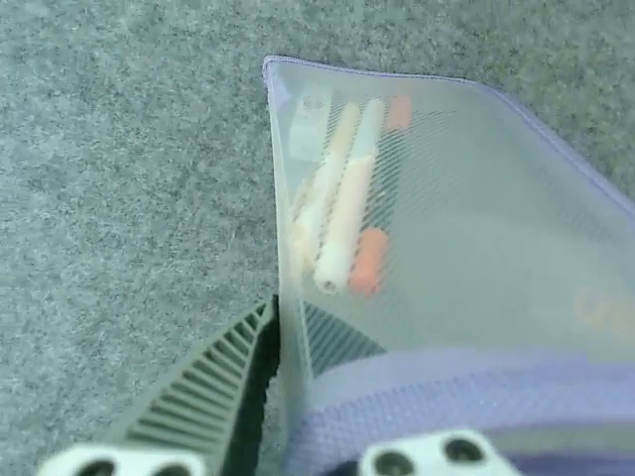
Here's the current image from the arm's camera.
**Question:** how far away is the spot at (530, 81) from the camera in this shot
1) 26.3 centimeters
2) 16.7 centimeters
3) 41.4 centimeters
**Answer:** 1)

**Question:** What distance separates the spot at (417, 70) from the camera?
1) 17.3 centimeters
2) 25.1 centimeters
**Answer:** 2)

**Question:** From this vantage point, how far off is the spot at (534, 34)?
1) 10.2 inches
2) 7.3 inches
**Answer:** 1)

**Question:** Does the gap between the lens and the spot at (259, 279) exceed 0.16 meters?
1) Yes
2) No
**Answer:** 1)

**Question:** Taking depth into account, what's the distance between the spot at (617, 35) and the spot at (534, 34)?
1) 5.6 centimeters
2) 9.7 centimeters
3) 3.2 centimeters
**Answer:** 1)

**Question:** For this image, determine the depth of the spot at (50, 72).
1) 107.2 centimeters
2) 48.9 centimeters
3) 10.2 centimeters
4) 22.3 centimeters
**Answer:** 4)

